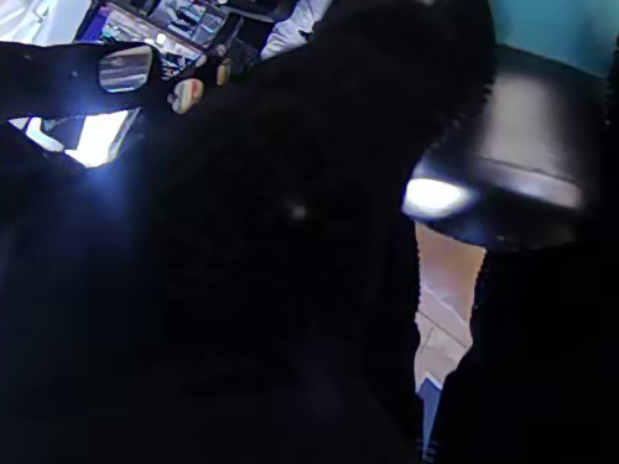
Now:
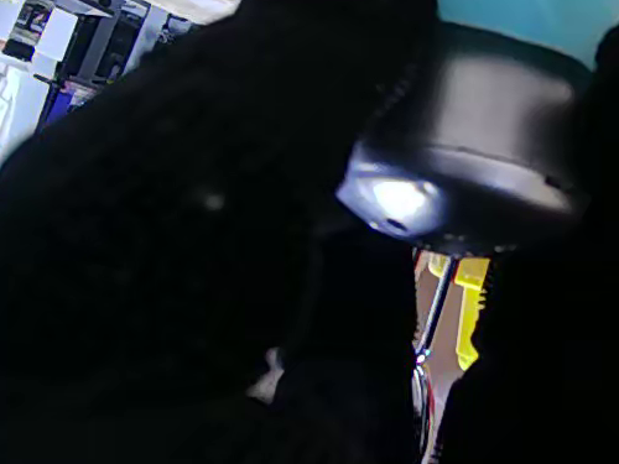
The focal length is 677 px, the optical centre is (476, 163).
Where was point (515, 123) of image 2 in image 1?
moved
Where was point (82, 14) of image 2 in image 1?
out of view
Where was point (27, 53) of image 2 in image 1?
out of view
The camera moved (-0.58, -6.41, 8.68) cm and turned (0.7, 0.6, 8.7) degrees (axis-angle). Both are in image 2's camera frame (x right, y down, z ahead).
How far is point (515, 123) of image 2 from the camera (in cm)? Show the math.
Match in image 1: it moved, so can't triangulate
Depth by eye ~ 9.8 cm
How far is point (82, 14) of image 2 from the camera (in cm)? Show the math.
Match in image 1: out of view, so can't triangulate
Depth by eye ~ 108.0 cm
